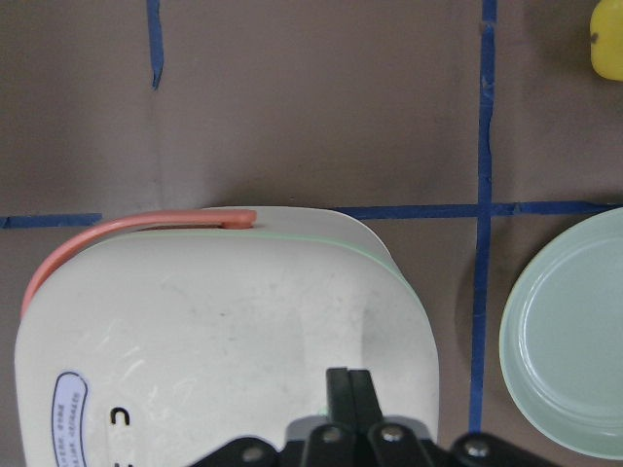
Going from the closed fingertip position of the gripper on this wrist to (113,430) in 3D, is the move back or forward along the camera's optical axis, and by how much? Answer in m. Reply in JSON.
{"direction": "forward", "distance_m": 0.020}

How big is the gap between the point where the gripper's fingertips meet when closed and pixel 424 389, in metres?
0.04

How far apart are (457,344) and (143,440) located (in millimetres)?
249

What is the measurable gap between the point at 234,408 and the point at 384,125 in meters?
0.23

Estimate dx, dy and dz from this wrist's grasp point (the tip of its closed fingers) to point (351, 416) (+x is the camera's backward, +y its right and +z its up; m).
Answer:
(0.035, -0.001, 0.007)

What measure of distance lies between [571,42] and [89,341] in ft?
1.12

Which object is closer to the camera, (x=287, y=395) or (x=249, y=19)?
(x=287, y=395)

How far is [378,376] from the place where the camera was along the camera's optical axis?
174mm

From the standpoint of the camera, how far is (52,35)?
1.082 ft

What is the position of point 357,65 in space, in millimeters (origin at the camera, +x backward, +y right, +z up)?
(-320, 31, 119)

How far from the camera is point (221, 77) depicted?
32.8 centimetres

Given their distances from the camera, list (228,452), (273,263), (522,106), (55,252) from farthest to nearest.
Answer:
(522,106)
(55,252)
(273,263)
(228,452)

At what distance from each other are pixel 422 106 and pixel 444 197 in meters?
0.07

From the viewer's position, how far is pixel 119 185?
34.7 cm

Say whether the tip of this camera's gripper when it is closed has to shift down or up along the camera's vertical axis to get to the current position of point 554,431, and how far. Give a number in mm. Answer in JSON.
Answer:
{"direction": "down", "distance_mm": 93}

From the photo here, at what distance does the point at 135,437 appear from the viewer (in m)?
0.18

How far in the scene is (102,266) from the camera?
17.8 cm

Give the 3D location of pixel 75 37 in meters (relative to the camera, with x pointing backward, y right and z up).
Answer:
(-0.329, -0.174, 0.143)

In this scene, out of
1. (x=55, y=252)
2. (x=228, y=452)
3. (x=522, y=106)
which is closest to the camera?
(x=228, y=452)

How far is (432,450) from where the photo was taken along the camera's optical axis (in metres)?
0.11

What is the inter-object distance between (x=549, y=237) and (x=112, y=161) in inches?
13.07

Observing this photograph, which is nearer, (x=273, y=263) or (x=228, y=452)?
(x=228, y=452)

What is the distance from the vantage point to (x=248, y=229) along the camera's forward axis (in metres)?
0.20

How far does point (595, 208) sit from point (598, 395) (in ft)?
0.47

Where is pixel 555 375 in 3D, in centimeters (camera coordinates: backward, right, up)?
(-34.4, 18.4, -10.8)

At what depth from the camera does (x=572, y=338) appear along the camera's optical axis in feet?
1.11

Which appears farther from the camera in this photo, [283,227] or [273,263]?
[283,227]
